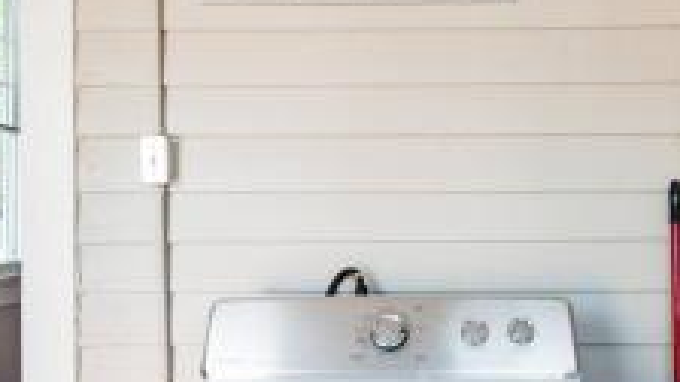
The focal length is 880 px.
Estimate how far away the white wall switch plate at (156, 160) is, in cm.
206.4
